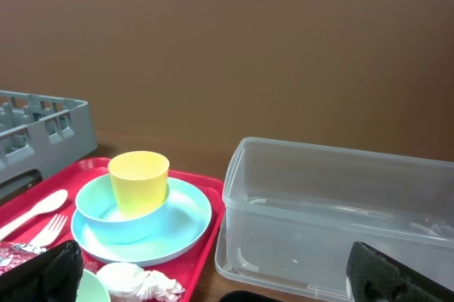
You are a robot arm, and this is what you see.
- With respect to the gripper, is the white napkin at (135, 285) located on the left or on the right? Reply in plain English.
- The lateral correction needed for the white napkin at (135, 285) is to the left.
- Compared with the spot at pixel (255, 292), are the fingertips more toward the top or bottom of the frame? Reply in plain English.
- The fingertips are closer to the top edge than the spot at pixel (255, 292).
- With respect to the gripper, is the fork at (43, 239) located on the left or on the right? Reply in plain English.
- The lateral correction needed for the fork at (43, 239) is to the left.
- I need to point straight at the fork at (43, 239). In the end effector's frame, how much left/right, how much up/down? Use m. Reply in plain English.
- The in-plane displacement from the gripper axis to the fork at (43, 239) amounts to 0.214 metres left and 0.168 metres down.
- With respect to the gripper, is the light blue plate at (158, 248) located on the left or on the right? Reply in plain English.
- The lateral correction needed for the light blue plate at (158, 248) is to the left.
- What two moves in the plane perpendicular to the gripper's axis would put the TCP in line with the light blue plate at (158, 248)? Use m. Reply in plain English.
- To center the light blue plate at (158, 248) on the tool axis, the gripper moves 0.071 metres left and 0.177 metres down.
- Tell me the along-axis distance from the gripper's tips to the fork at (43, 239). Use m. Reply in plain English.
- Moving straight along its axis, the tool tip reaches the level of the fork at (43, 239) after 0.192 metres.
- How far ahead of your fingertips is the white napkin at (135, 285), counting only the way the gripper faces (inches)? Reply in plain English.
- The white napkin at (135, 285) lies ahead of the gripper tips, along the gripper axis, by 4.5 inches.
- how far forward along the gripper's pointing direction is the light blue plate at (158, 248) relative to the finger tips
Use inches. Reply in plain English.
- Measured along the approach axis, the fingertips are short of the light blue plate at (158, 248) by 7.4 inches.
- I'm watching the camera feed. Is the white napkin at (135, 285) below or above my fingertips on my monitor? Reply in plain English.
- In the camera image, the white napkin at (135, 285) is below the fingertips.
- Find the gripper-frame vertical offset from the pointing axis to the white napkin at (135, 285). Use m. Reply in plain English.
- The up/down move of the end effector in its own frame that lines it up with the white napkin at (135, 285) is 0.155 metres down.
